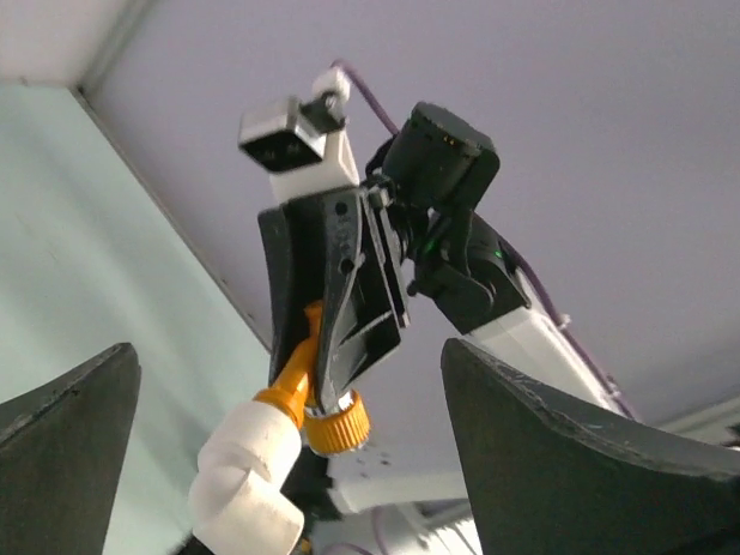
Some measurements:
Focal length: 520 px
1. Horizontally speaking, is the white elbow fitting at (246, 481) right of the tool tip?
nope
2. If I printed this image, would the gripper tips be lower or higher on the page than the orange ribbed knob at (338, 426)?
higher
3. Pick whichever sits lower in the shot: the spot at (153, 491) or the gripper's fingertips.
the spot at (153, 491)
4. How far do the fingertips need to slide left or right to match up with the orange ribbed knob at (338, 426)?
right by 2.7 centimeters
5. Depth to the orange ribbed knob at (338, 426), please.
29.2 centimeters
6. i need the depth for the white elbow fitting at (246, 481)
19.8 centimeters
